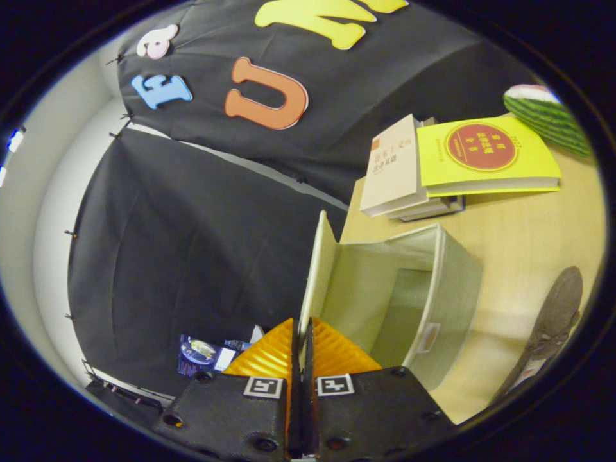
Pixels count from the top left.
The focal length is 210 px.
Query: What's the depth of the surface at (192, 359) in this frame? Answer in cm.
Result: about 75.1 centimeters
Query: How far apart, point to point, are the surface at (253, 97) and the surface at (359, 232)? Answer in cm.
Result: about 68.3 centimeters
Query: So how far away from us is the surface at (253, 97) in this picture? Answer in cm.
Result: about 60.7 centimeters
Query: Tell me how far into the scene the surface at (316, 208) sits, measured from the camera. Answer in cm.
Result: about 104.0 centimeters
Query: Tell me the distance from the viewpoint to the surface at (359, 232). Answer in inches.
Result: about 27.2 inches
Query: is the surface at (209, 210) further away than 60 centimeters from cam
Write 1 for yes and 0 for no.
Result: 1
